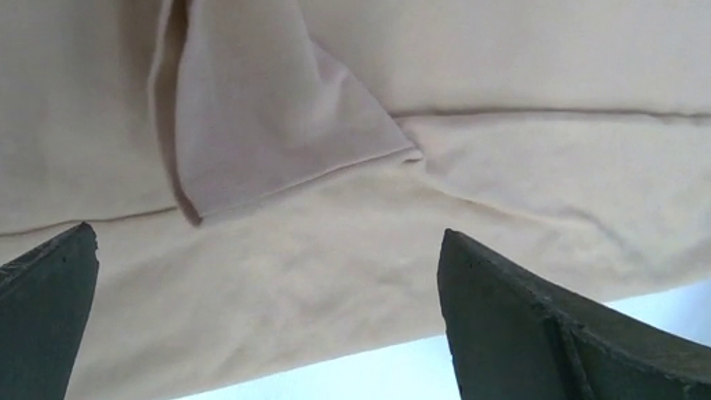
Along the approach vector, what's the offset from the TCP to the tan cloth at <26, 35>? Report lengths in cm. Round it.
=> 5 cm
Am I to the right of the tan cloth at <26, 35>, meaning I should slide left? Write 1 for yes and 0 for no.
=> 1
